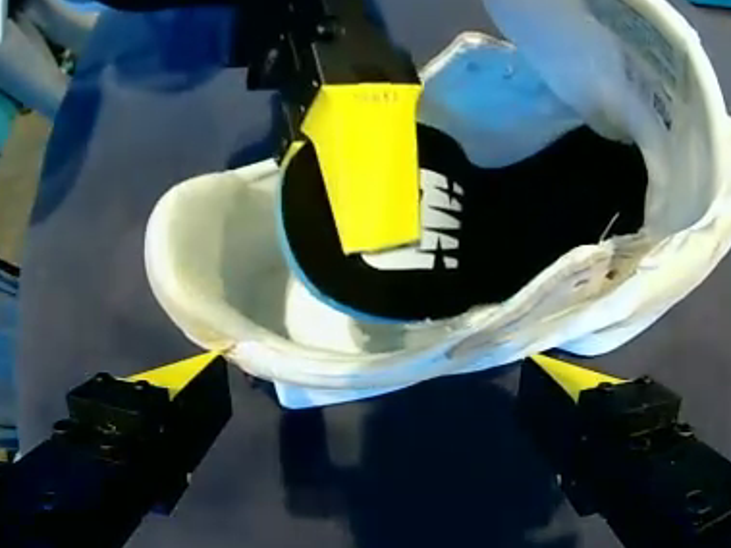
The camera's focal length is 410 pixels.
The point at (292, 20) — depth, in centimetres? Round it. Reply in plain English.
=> Measured from the camera, the point at (292, 20) is 10 cm away.
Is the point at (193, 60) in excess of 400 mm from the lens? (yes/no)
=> No.
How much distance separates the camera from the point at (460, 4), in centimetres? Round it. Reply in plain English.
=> The point at (460, 4) lies at roughly 25 cm from the camera.
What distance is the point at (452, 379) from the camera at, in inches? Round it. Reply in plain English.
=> The distance between the lens and the point at (452, 379) is 8 in.
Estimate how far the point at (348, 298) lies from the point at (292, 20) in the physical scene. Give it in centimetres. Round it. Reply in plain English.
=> The Euclidean distance from the point at (292, 20) to the point at (348, 298) measures 8 cm.
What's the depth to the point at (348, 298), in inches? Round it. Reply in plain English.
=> The range from the camera to the point at (348, 298) is 4 in.
